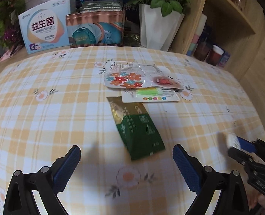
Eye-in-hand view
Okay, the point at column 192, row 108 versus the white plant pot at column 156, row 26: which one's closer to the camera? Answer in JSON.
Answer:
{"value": "point at column 192, row 108"}
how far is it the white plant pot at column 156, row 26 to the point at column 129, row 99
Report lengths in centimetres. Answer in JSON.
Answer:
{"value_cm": 31.2}
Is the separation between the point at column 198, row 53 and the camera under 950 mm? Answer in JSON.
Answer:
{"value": true}
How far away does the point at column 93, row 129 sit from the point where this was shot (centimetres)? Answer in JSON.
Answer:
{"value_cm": 16.0}
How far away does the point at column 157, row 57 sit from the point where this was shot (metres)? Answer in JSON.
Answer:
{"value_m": 0.328}
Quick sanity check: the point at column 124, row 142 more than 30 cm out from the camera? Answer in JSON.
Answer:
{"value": false}
